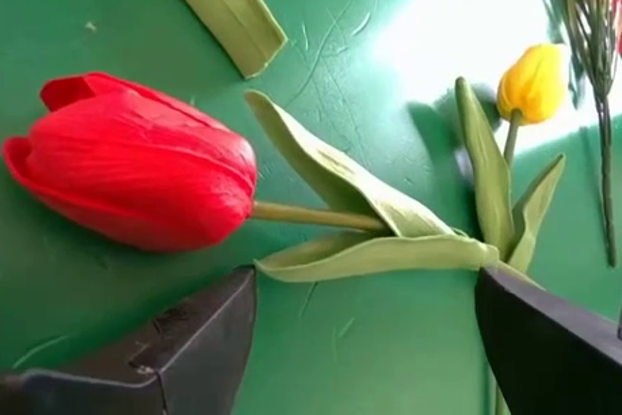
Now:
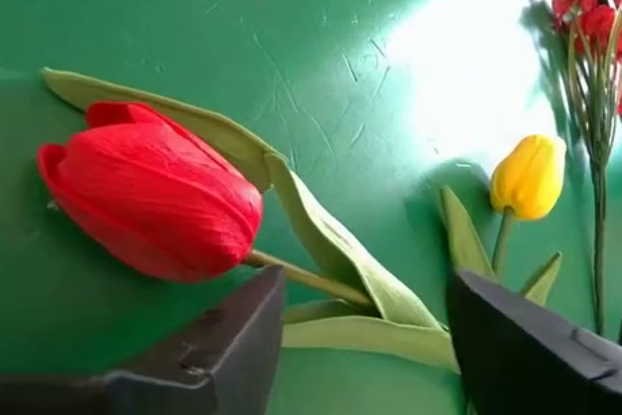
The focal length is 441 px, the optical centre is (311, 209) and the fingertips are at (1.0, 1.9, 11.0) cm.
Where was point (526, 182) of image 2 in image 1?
[533, 85]
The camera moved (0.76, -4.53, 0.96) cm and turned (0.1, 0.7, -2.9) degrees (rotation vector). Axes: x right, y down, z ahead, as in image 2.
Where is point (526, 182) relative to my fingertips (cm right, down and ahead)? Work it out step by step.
Match in image 1: (533, 85)
Lens distortion: small
Corrected for the turn = (533, 85) rotated by (-0.1, -0.7, 2.9) degrees = (532, 98)
Disparity in y = 98 - 182 = -84 px
Pixels from centre = 98 - 209 = -111 px
Depth = (focal length · move down - pixels from centre · move ahead) / disparity = (441 · (-4.53) - (-111) · 0.96) / (-84) = (-1997.73 - (-106.56)) / (-84) = -1891.17 / (-84) = 22.5 cm
Right of the camera = (x - centre x) · depth / focal length = (526 - 311) · 22.5 / 441 = 11.0 cm
Down from the camera = (y - centre y) · depth / focal length = (182 - 209) · 22.5 / 441 = -1.4 cm
Offset = (right, down, depth) - fingertips = (11.0, -1.4, 22.5) - (1.0, 1.9, 11.0) = (10.0, -3.3, 11.5) cm
Between the fingers? no
